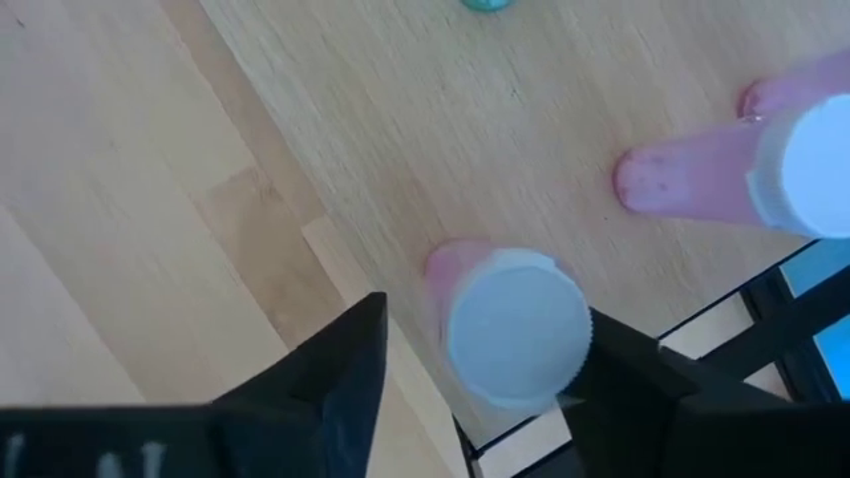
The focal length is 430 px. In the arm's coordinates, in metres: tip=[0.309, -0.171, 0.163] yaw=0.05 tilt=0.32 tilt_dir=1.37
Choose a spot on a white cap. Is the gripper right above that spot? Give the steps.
White cap: pixel (798, 178)
Spot straight below the gripper: (467, 308)
Gap right in the image ~ 0.051 m
Gap up in the image ~ 0.030 m
Image right, in the arm's axes = (cos(yaw), sin(yaw)) = (cos(0.05), sin(0.05)) = (0.999, 0.050)
Image up, in the arm's axes = (-sin(yaw), cos(yaw)) = (-0.050, 0.999)
Move = gap right * image right + gap up * image up = 0.051 * (0.999, 0.050) + 0.030 * (-0.050, 0.999) = (0.049, 0.033) m
New position = tip + move = (0.309, -0.171) + (0.049, 0.033) = (0.358, -0.138) m
Distance to move = sqrt(0.049**2 + 0.033**2) = 0.059 m
Lined up (within 0.02 m)? 0.059 >= 0.02, so no
